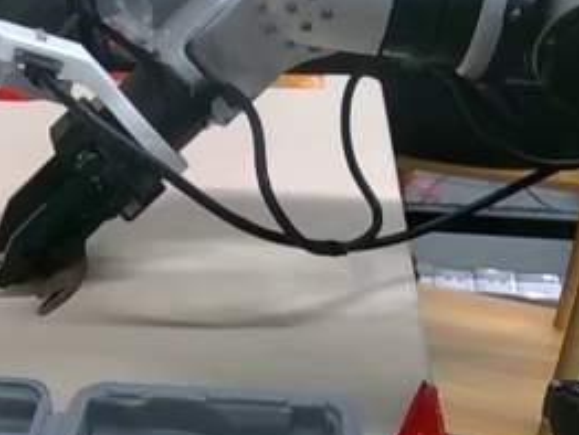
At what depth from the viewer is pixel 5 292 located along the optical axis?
453 millimetres

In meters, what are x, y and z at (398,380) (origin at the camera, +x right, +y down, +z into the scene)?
(0.049, 0.074, 0.397)

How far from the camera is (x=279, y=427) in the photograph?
35.1cm

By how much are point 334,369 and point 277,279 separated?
8.0 centimetres

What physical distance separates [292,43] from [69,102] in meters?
0.109

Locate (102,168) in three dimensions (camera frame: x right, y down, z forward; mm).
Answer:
(-93, -24, 433)

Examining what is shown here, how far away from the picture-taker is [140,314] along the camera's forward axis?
436 mm

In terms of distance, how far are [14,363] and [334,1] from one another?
221 millimetres

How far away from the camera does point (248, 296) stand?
0.452 metres

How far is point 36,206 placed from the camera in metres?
0.448

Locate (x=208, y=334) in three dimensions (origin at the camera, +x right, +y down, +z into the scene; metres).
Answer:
(-0.040, 0.057, 0.423)

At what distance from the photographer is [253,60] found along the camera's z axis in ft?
1.430

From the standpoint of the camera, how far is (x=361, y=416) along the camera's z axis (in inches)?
14.68

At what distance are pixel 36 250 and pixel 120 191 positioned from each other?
0.055 m

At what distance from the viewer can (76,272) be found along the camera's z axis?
46.0 centimetres

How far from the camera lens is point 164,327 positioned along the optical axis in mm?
426
